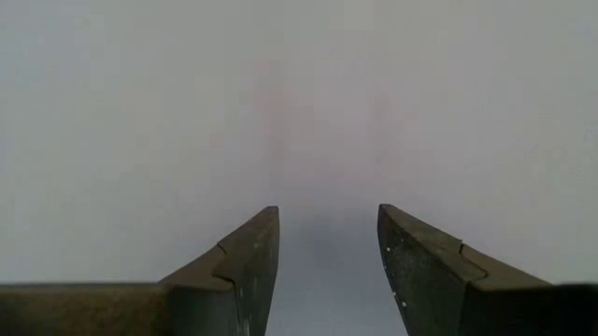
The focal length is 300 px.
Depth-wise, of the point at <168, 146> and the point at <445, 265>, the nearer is the point at <445, 265>.
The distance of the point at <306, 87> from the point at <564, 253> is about 12 centimetres.
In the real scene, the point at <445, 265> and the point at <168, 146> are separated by 11 centimetres, point to point.
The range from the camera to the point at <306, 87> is 13 centimetres.
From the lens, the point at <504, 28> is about 13 centimetres away.
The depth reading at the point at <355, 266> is 11 centimetres.
